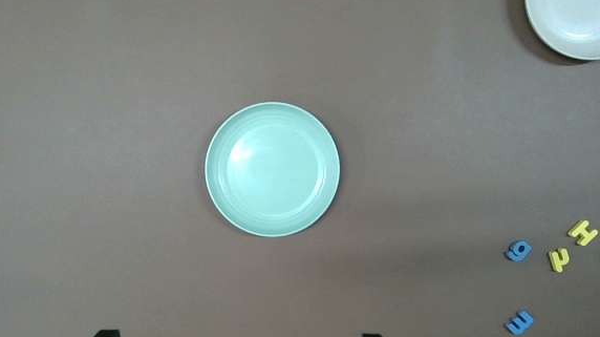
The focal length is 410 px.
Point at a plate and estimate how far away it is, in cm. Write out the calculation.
Position in the image: (272, 158)
Edge pixels: (272, 102), (272, 236)
Span in the image = 236 - 102 = 134 px
Actual span: about 20.0 cm
Depth = focal length * actual span / span in the image = 410 * 20.0 / 134 = 61.2 cm
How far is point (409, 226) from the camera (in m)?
0.631
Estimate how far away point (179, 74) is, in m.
0.620
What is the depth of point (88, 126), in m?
0.629
